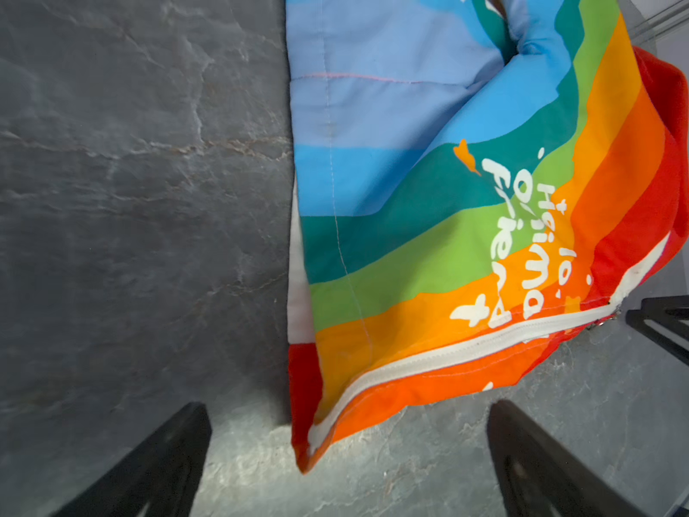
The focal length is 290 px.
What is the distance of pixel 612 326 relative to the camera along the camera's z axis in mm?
332

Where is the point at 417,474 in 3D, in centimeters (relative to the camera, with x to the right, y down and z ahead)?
(4.4, 12.2, 17.6)

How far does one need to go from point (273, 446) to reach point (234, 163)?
12.6 cm

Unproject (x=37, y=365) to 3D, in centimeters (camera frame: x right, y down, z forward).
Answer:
(-10.6, 3.4, 9.9)

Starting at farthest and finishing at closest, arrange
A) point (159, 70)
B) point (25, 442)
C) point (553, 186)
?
point (553, 186), point (159, 70), point (25, 442)

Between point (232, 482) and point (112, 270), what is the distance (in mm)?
97

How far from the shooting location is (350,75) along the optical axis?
0.535ft

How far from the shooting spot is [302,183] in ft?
0.50

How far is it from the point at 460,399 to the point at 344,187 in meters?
0.15

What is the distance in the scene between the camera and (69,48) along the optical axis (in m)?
0.11

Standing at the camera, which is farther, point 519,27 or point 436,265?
point 519,27

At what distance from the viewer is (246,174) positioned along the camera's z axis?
14.0cm

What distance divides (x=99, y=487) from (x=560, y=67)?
320 millimetres

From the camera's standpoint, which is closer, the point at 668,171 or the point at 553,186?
the point at 553,186

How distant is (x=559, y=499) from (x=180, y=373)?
0.13 metres

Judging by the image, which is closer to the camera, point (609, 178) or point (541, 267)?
point (541, 267)

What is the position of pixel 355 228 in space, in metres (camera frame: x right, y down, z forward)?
(0.006, -0.015, 0.156)

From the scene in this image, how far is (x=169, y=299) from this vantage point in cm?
12.0

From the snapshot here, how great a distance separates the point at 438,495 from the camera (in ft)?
0.60

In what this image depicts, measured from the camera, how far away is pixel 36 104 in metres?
0.10

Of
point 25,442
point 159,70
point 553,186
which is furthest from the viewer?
point 553,186

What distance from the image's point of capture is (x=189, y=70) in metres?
0.13

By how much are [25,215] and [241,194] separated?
0.245ft
